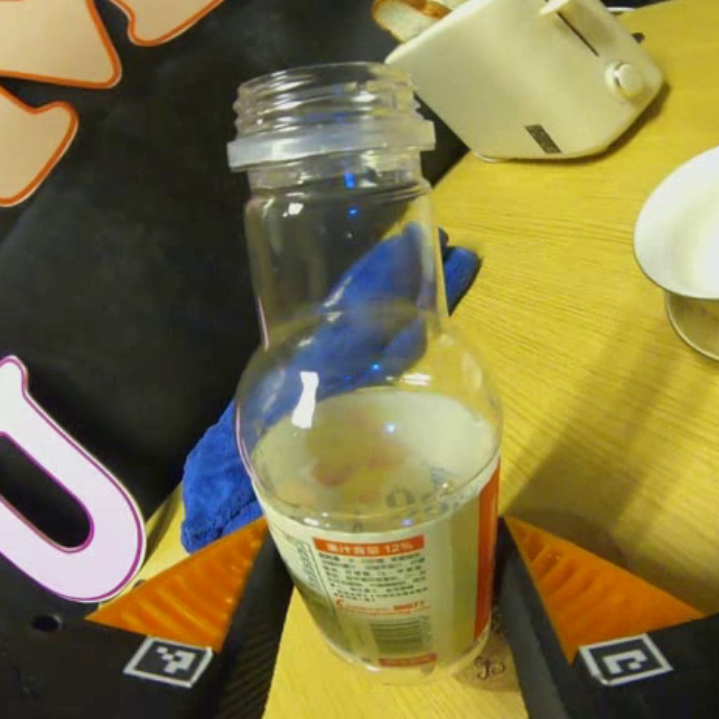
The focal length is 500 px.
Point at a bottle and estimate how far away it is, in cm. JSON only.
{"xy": [369, 419], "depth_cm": 8.8}
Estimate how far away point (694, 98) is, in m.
0.305
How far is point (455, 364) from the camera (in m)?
0.095
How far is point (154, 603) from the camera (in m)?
0.082
